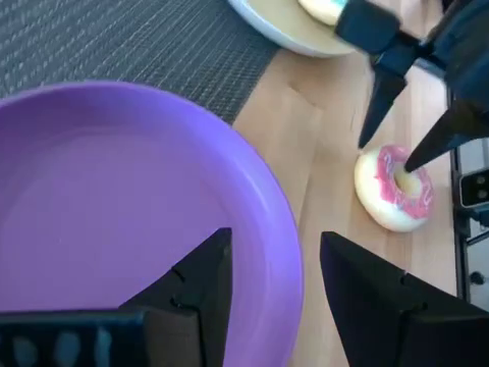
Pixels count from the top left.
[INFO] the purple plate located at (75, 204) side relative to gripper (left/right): left
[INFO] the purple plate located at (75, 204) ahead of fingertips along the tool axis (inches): 3
